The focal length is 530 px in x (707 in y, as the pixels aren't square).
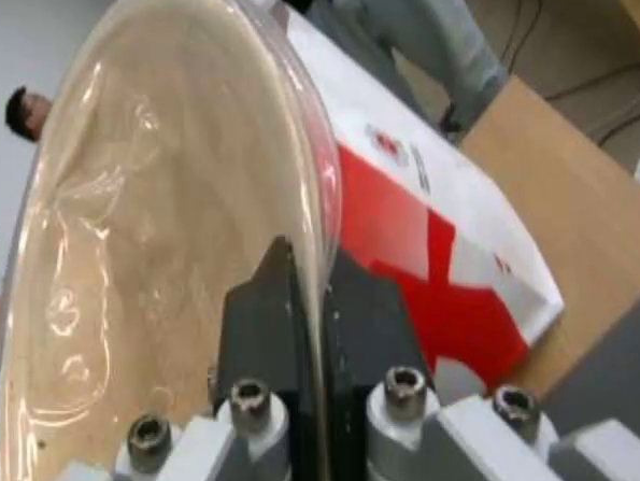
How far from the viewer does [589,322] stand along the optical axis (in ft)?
1.51

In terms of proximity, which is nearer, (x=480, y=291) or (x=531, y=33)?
(x=480, y=291)

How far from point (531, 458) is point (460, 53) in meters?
1.30

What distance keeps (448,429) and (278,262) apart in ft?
0.19

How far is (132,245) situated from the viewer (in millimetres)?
196

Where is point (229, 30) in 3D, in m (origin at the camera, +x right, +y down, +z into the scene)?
(-0.026, -0.047, 0.154)

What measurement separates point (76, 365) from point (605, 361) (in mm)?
394

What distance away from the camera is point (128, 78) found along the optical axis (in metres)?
0.18

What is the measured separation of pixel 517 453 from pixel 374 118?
0.42 meters

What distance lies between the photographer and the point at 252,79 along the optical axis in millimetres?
148

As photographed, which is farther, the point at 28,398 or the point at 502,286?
the point at 502,286

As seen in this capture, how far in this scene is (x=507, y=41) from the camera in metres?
1.89

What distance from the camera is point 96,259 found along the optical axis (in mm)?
197

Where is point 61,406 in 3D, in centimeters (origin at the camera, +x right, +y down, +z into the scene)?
(-9.5, 4.6, 18.6)

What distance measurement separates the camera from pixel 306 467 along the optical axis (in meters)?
0.10

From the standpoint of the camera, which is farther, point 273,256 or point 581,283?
point 581,283

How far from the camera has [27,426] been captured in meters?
0.18

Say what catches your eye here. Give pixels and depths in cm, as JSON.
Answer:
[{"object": "bag", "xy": [432, 267], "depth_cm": 42.7}]
